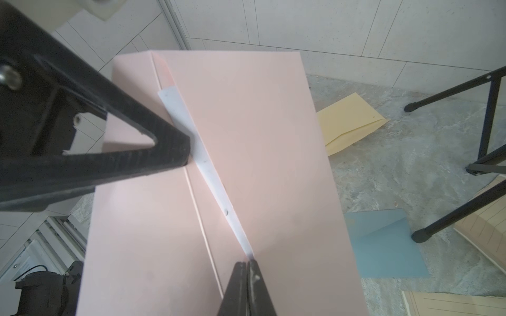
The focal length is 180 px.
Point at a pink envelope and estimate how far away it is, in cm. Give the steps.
Position in the image: (260, 137)
Edge pixels: (222, 51), (222, 294)
Size in the image = 294 - 51 = 243 px
Real size: about 13.5 cm
Distance = focal length * real size / size in the image = 180 * 13.5 / 243 = 10.0 cm
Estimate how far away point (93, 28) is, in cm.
51.2
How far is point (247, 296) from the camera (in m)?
0.074
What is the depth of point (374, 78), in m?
0.479
